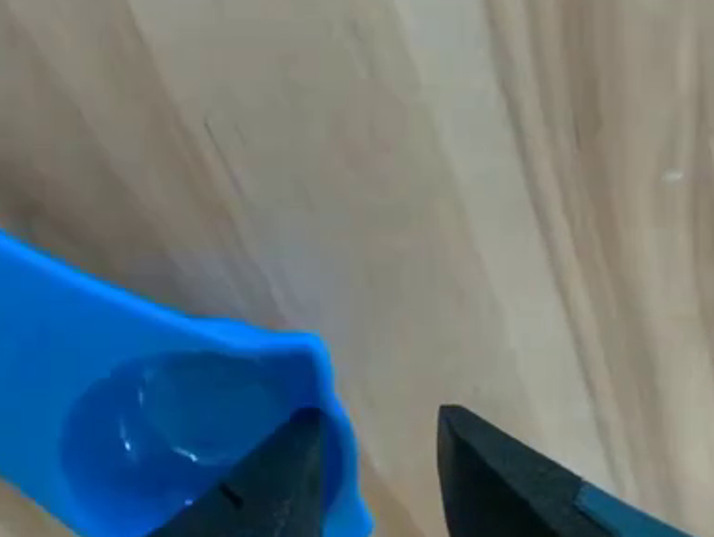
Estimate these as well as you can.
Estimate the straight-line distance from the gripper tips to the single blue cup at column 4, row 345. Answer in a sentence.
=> Measured from the fingertips, the single blue cup at column 4, row 345 is 66 mm away.
